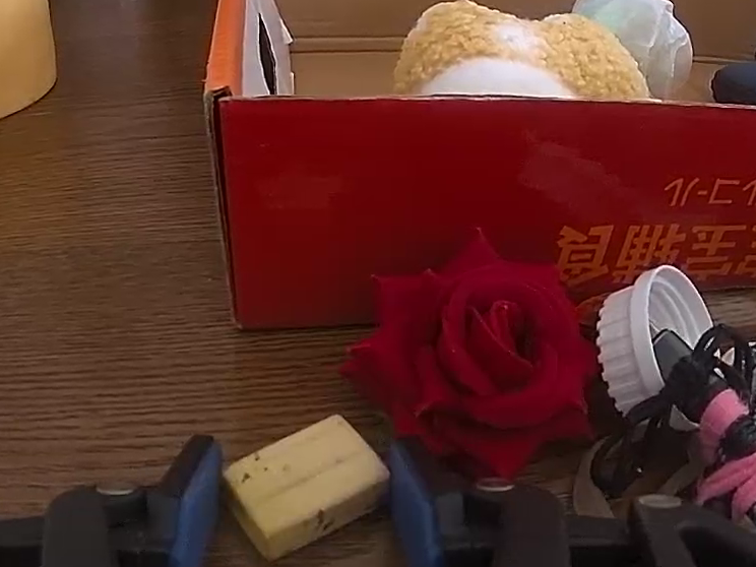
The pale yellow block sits fifteen centimetres from the camera.
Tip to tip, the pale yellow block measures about three centimetres.
